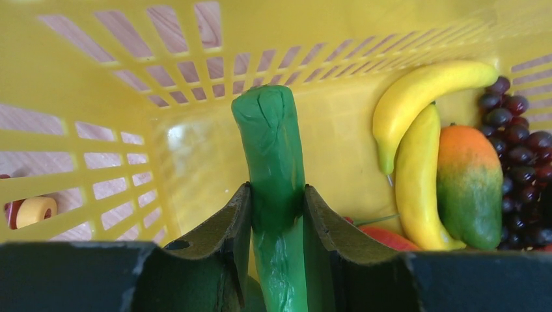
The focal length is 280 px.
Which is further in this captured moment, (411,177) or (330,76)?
(411,177)

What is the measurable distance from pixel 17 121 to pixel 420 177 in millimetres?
337

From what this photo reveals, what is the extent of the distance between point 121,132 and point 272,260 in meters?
0.129

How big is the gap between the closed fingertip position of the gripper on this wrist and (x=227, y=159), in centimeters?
11.1

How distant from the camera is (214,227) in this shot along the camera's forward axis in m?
0.089

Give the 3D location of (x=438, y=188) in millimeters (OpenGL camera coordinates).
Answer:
(154, -29, -273)

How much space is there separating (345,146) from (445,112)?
0.395ft

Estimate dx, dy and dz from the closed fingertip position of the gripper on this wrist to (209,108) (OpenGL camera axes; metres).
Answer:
(-0.059, 0.060, -0.090)

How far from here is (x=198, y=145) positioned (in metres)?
0.241

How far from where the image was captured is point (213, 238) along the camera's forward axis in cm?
8.0

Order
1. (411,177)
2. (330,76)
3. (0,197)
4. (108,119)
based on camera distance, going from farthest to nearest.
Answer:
(411,177) → (330,76) → (108,119) → (0,197)

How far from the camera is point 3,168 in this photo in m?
0.209

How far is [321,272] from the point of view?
75 mm

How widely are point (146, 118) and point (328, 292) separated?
20.8cm

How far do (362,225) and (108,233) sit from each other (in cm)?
22.7

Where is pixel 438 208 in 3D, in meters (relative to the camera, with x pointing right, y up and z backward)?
(0.157, -0.050, -0.279)

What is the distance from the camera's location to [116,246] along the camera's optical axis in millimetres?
34

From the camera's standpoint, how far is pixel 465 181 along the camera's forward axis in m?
0.254

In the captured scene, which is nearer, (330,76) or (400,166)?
(330,76)

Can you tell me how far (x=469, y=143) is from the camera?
25.6cm

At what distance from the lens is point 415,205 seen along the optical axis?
0.268 metres

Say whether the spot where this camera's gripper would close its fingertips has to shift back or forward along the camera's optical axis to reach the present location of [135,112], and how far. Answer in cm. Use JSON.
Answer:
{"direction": "forward", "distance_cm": 5.4}

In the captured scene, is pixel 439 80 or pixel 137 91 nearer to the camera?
pixel 137 91

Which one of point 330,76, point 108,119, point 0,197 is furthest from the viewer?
point 330,76

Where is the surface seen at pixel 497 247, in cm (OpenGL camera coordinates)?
(22.4, -9.2, -28.8)

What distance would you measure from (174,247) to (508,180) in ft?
1.058

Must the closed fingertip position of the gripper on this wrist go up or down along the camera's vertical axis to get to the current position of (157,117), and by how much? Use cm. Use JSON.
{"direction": "up", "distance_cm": 5.1}
